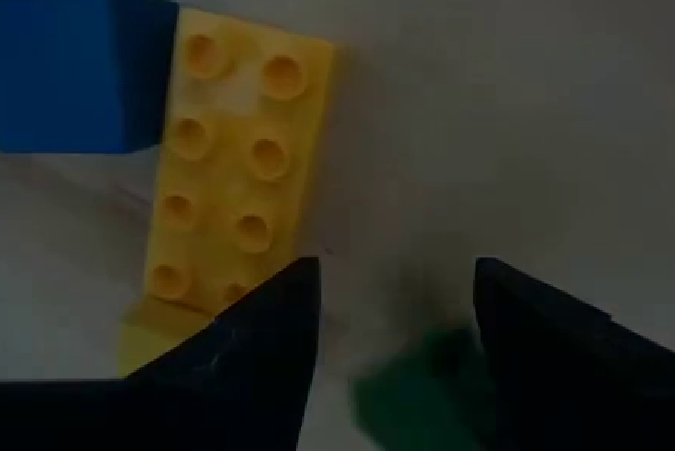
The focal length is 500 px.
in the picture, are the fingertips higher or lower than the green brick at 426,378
higher
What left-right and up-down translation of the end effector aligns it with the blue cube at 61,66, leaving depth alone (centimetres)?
left: 6.6, up: 4.5
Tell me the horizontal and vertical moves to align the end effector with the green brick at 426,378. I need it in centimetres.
right: 0.8, down: 3.4
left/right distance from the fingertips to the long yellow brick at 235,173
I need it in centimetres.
left: 3.5
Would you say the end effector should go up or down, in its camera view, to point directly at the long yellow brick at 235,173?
up
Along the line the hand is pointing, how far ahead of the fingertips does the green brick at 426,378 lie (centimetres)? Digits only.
0.6
